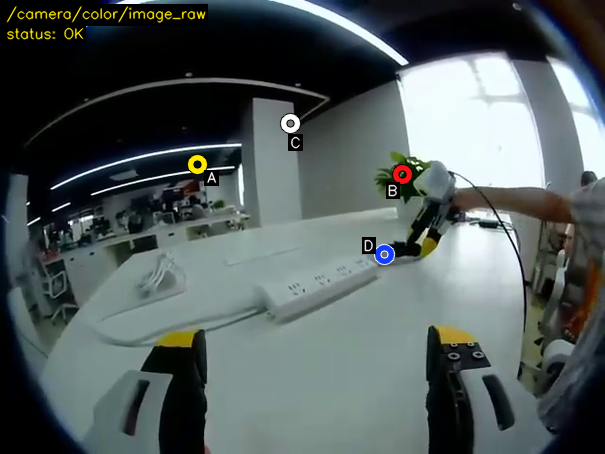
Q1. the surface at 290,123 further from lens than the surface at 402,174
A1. yes

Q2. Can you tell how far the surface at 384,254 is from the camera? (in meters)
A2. 0.40 metres

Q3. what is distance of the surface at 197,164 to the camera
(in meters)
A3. 4.35 metres

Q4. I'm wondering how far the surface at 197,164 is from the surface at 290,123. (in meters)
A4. 2.95 metres

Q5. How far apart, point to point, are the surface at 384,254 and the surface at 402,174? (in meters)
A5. 0.70 metres

